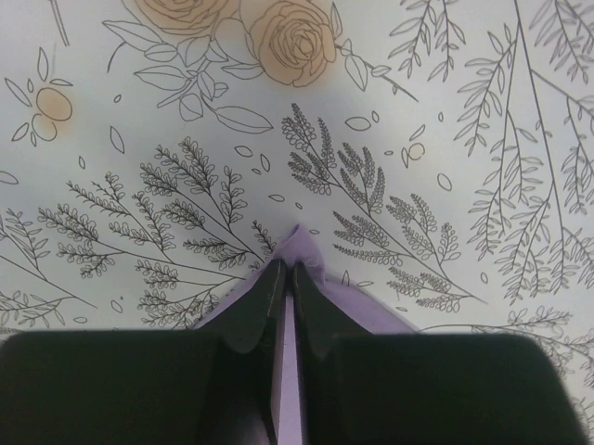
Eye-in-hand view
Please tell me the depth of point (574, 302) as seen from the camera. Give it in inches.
6.0 in
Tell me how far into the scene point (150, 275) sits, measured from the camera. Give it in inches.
6.2 in
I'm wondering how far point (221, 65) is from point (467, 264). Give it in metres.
0.121 m
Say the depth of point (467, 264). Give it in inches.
5.8 in
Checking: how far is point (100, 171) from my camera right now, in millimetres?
138 mm
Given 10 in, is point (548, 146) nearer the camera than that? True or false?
true
